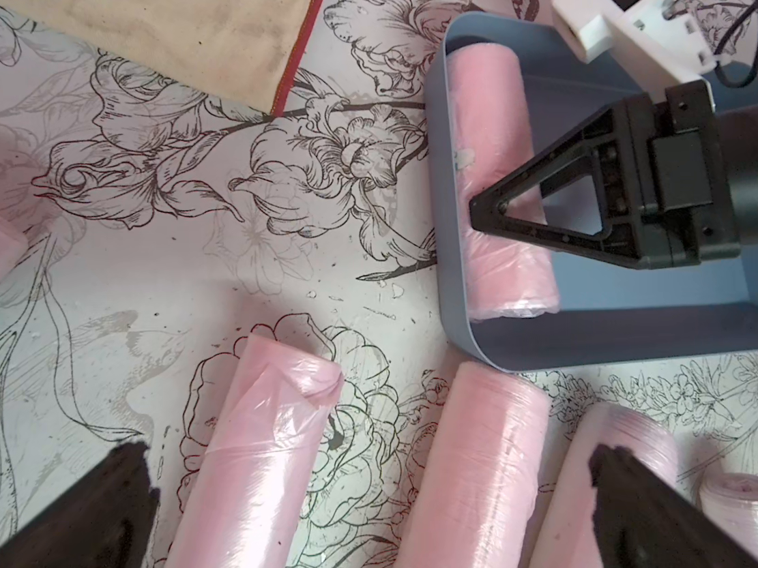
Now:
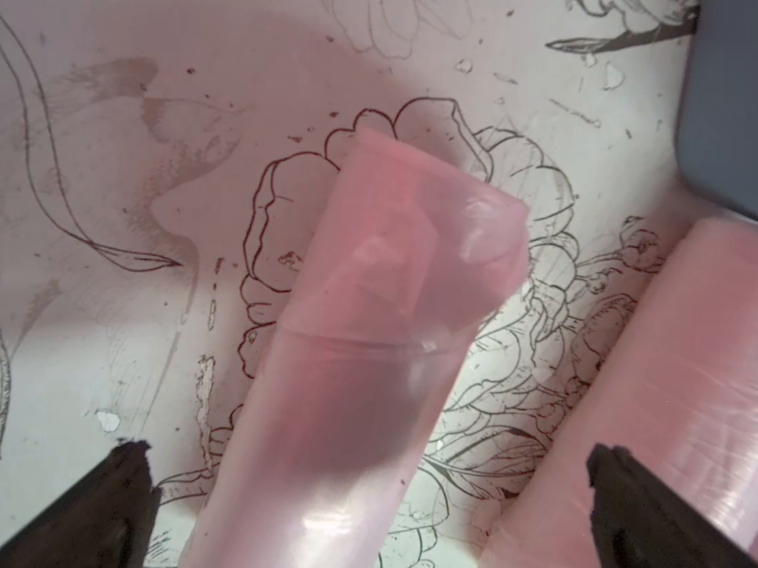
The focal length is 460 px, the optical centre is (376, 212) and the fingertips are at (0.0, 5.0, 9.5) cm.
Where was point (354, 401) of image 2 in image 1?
[246, 484]
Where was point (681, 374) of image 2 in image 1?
[450, 458]
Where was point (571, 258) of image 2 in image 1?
[393, 401]
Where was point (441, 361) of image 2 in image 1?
[295, 453]
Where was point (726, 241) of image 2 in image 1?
[465, 374]
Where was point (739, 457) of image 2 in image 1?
[482, 501]
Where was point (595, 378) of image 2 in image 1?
[421, 484]
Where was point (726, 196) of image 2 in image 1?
[466, 349]
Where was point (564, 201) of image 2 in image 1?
[382, 365]
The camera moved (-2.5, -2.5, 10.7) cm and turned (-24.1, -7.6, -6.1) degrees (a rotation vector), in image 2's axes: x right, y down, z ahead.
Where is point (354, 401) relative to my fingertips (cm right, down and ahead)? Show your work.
Same point in image 1: (246, 484)
Lens distortion: small, but non-square pixels can throw off triangulation
Depth by eye ≈ 9.5 cm
Right of the camera ≈ -0.4 cm
Down from the camera ≈ 3.6 cm
Offset = (right, down, depth) - fingertips = (-0.4, 3.6, 9.5) - (0.0, 5.0, 9.5) = (-0.4, -1.4, 0.0) cm
Between the fingers? maybe
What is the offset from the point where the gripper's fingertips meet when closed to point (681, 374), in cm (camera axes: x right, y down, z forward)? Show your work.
Same point in image 1: (450, 458)
Lens distortion: small
Without the rotation = (450, 458) rotated by (24.1, 7.6, 6.1) degrees = (487, 256)
Disparity in x = 487 - 681 = -194 px
Pixels from centre = 487 - 376 = 111 px
Depth = (focal length × move right - pixels from centre × move ahead) / disparity = (460 × (-2.5) - 111 × 10.7) / (-194) = (-1150 - 1187.7) / (-194) = -2337.7 / (-194) = 12.0 cm
Right of the camera ≈ 8.0 cm
Down from the camera ≈ 4.0 cm
Offset = (right, down, depth) - fingertips = (8.0, 4.0, 12.0) - (0.0, 5.0, 9.5) = (8.0, -1.0, 2.5) cm
Between the fingers? no
